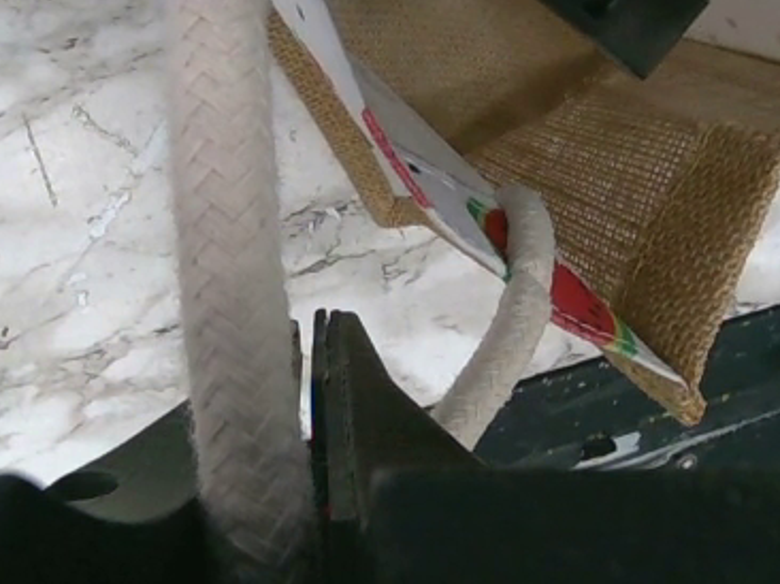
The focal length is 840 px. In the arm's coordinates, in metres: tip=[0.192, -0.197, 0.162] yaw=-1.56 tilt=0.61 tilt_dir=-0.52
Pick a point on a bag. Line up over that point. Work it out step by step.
Bag: pixel (448, 90)
Where the gripper would land: (175, 131)
Offset right in the picture ~ 0.099 m
Offset up in the picture ~ 0.008 m
Picture right, in the arm's axes = (cos(yaw), sin(yaw)) = (cos(-1.56), sin(-1.56)) = (0.011, -1.000)
Picture up, in the arm's axes = (-sin(yaw), cos(yaw)) = (1.000, 0.011)
Move = offset right * picture right + offset up * picture up = 0.099 * (0.011, -1.000) + 0.008 * (1.000, 0.011) = (0.009, -0.099) m
Target = tip + move = (0.192, -0.197) + (0.009, -0.099) = (0.201, -0.296) m
Length of the move = sqrt(0.009**2 + (-0.099)**2) = 0.099 m
Lined up before moving (within 0.02 m)? 0.099 >= 0.02, so no
